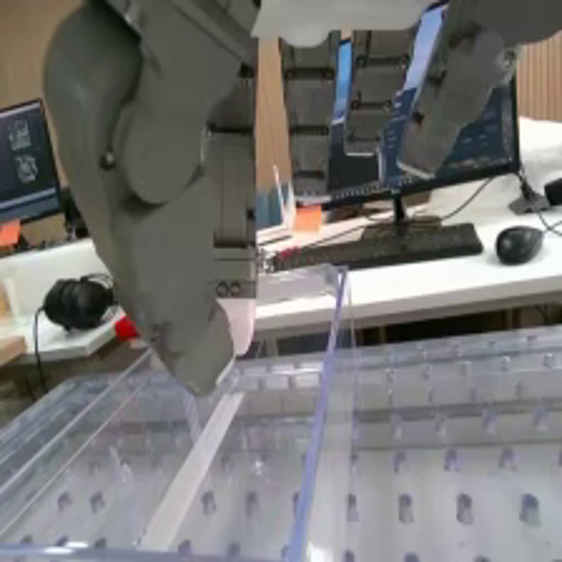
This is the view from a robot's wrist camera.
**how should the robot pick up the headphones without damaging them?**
gently, by the headband

**Taking the mouse located at column 520, row 244 as the reference, how far behind it is the keyboard located at column 382, row 247 in depth? Use metres.**
0.221 metres

**Depth estimate for the spot at column 465, row 365, please. Use metres.**
0.238 metres

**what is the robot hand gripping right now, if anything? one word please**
nothing

**Calculate the distance from the spot at column 302, row 349 to the keyboard located at column 382, row 247. Use metres.**
0.552 metres

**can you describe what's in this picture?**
a grey robot hand hovers over a clear plastic bin with holes in its base, with white desks, monitors, a keyboard, a mouse and headphones behind it.

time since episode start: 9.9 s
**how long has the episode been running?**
it's been running for 9.9 s.

